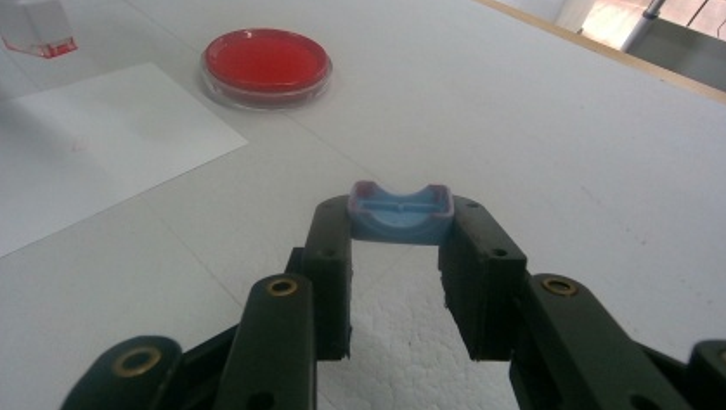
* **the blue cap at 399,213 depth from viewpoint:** 8.1 cm
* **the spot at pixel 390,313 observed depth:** 14.5 cm
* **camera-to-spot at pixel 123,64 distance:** 23.3 cm
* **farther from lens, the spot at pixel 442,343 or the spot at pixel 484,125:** the spot at pixel 484,125
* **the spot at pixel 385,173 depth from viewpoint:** 19.8 cm
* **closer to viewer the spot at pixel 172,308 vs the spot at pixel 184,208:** the spot at pixel 172,308
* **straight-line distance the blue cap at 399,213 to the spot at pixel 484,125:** 18.3 cm
